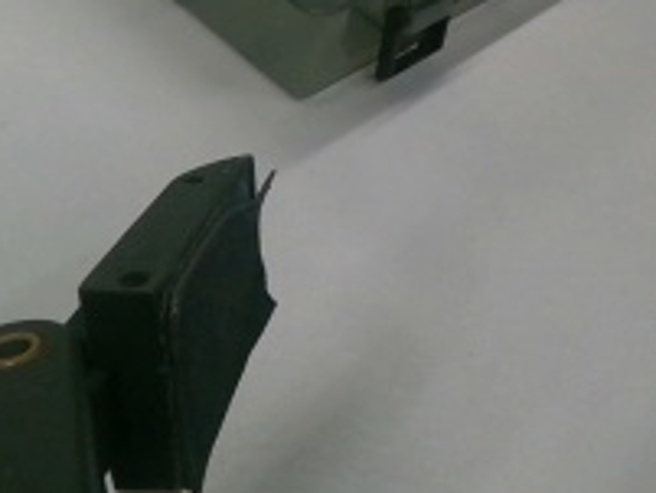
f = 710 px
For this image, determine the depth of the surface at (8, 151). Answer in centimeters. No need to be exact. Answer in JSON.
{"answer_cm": 18}

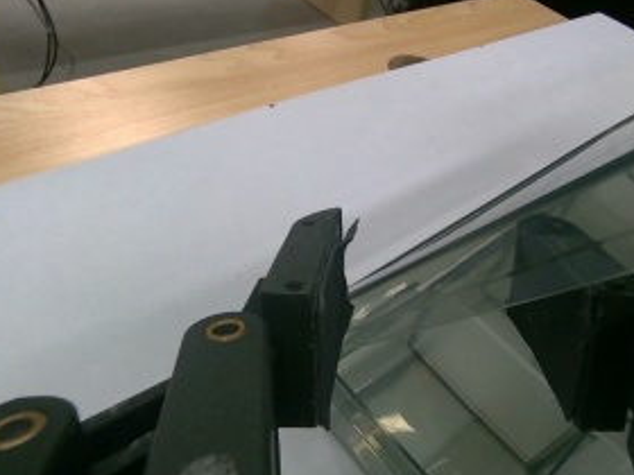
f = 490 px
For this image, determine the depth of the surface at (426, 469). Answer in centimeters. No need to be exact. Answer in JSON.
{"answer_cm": 16}

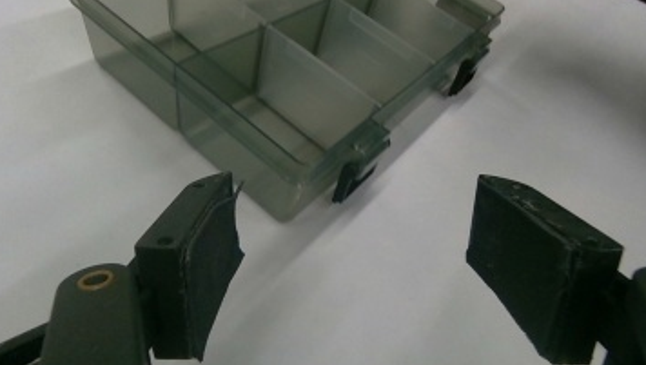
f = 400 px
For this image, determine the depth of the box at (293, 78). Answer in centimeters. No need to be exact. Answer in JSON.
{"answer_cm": 18}

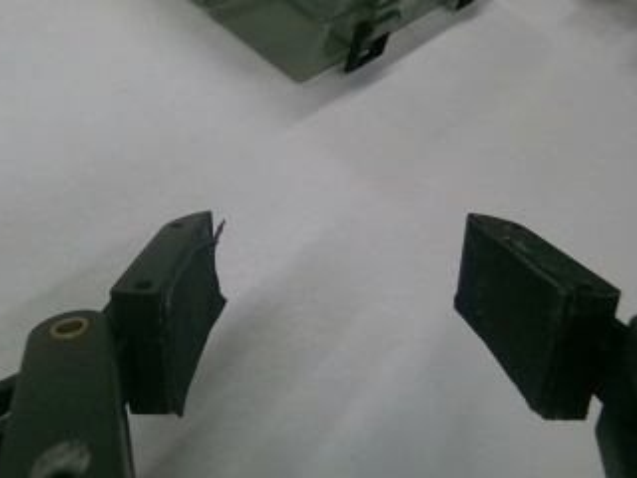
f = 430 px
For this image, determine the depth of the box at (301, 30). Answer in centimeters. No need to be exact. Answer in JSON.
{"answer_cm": 18}

